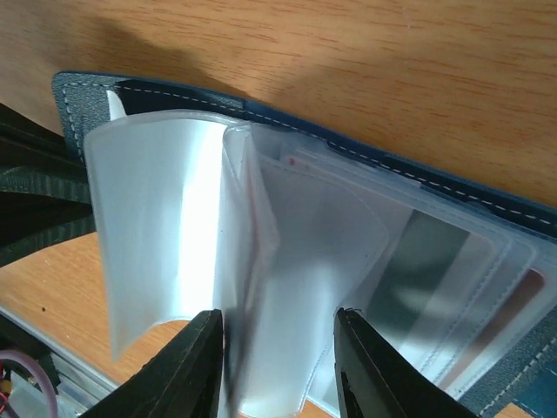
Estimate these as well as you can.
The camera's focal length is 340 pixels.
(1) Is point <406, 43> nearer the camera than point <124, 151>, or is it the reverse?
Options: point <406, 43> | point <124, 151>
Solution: point <406, 43>
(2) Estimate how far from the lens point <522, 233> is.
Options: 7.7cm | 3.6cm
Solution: 7.7cm
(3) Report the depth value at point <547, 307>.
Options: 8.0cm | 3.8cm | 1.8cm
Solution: 8.0cm
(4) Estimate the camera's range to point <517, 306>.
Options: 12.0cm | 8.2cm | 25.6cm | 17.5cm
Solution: 8.2cm
